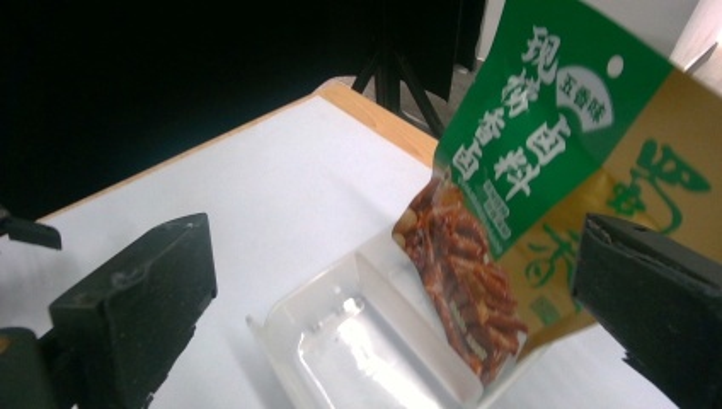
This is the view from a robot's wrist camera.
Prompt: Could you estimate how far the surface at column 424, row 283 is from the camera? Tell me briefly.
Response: Around 0.326m.

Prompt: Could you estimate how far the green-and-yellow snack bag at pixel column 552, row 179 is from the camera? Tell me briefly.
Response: Around 0.192m.

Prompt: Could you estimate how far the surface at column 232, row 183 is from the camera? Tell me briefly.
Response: Around 0.450m.

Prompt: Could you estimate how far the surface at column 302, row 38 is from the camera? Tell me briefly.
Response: Around 1.363m.

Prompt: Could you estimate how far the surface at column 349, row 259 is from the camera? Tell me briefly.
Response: Around 0.299m.

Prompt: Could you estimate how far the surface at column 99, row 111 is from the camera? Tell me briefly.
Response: Around 1.068m.

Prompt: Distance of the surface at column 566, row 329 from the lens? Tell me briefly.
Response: Around 0.192m.

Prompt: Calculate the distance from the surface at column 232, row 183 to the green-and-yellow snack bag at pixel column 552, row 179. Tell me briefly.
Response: Looks like 0.364m.

